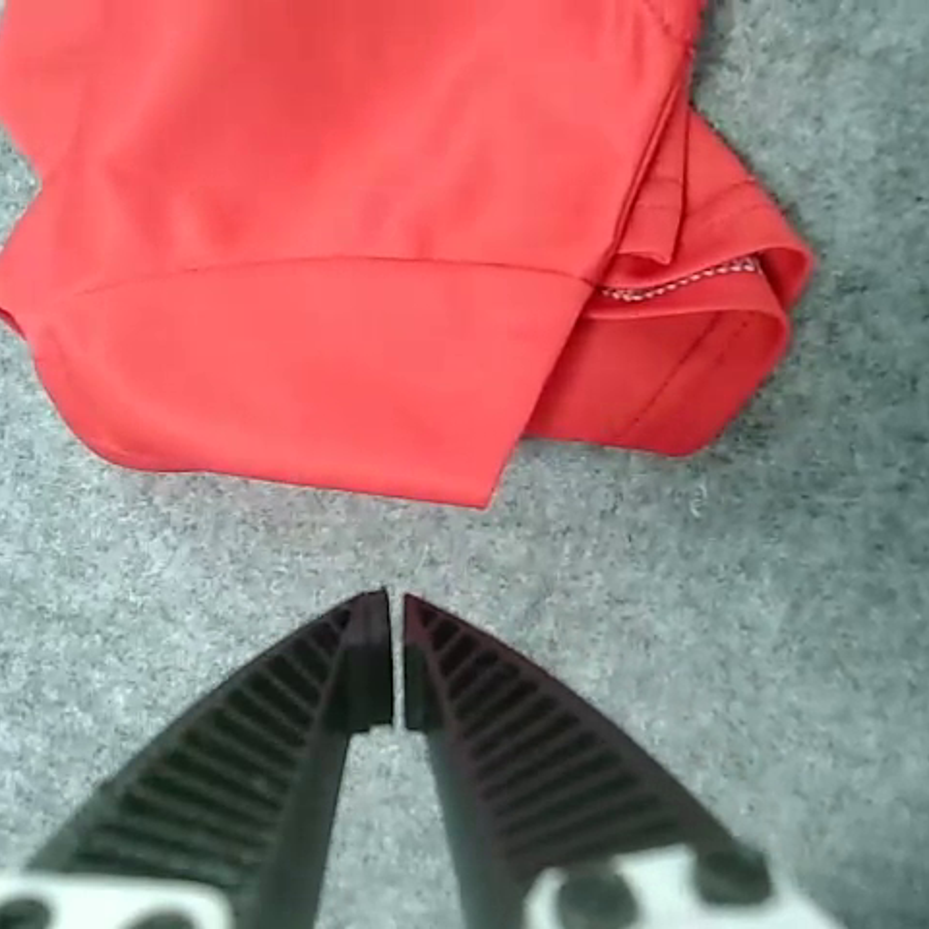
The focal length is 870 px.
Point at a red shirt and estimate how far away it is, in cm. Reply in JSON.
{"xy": [351, 233], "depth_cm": 19.8}
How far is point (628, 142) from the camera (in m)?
0.181
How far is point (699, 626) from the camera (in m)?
0.209
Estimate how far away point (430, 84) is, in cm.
19.1
